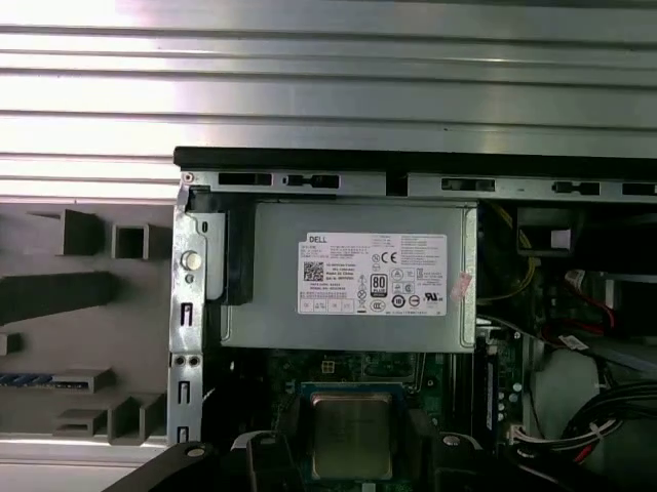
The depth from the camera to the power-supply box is 0.212 metres.
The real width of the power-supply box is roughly 0.077 metres.
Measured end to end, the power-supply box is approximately 0.114 metres.
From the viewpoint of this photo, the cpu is 0.147 metres away.
